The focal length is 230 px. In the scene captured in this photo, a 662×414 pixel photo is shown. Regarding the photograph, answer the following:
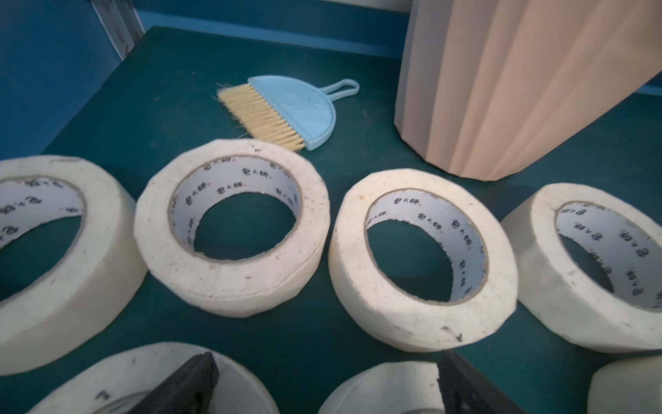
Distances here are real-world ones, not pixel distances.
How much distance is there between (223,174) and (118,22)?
30.9 cm

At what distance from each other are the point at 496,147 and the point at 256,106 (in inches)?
8.48

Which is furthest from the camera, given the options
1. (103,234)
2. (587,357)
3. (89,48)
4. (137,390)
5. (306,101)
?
(89,48)

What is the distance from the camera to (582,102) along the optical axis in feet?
0.487

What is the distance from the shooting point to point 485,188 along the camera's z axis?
8.25 inches

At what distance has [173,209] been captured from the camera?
5.33 inches

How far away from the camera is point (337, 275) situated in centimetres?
13.5

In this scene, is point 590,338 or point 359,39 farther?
point 359,39

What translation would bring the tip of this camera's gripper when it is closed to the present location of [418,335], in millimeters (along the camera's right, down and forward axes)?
(43, 3, 15)

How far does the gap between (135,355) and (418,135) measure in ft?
0.766

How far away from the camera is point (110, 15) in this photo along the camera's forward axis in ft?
0.941

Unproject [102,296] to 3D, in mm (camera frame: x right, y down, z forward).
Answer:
(-118, 40, 120)

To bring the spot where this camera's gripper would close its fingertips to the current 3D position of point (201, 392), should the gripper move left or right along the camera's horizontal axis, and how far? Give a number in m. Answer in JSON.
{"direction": "left", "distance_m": 0.045}

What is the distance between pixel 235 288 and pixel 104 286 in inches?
2.80

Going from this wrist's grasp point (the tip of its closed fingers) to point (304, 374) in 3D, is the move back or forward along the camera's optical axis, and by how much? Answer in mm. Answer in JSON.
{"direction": "forward", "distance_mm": 31}

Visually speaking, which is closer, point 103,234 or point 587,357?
point 103,234

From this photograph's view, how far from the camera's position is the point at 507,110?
0.519ft

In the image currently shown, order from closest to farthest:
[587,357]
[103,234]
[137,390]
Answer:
[137,390] < [103,234] < [587,357]

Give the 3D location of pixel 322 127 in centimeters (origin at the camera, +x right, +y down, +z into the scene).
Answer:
(-0.5, -7.8, 22.3)

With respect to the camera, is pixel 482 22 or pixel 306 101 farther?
pixel 306 101

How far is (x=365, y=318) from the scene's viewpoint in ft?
0.411

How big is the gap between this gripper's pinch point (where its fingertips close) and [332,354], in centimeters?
4.5

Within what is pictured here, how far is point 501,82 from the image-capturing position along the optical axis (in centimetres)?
14.7

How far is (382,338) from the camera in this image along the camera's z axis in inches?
5.08

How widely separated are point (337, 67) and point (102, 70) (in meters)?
0.300

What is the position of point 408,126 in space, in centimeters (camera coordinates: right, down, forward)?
(7.6, -7.7, 21.7)

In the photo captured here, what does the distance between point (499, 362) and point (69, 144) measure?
14.09 inches
